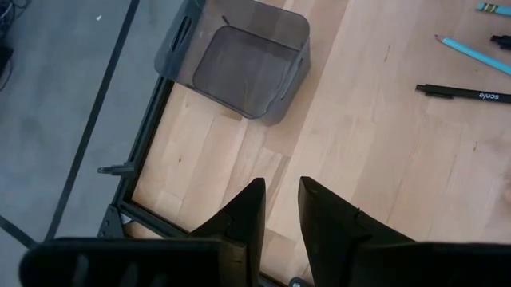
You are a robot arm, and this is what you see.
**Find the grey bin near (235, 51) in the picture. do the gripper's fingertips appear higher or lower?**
lower

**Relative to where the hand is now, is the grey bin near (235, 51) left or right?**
left

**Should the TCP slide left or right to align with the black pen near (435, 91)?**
right

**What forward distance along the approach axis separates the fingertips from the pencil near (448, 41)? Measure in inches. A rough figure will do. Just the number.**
10

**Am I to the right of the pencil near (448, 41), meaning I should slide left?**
no

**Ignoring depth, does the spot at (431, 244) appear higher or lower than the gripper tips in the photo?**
lower

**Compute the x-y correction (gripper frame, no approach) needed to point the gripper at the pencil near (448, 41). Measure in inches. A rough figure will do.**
right 9, then up 3

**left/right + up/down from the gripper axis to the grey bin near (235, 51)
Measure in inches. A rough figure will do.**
left 2, then up 2

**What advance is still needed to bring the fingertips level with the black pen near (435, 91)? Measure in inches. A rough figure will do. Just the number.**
9

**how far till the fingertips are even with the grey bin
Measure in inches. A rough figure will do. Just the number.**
14

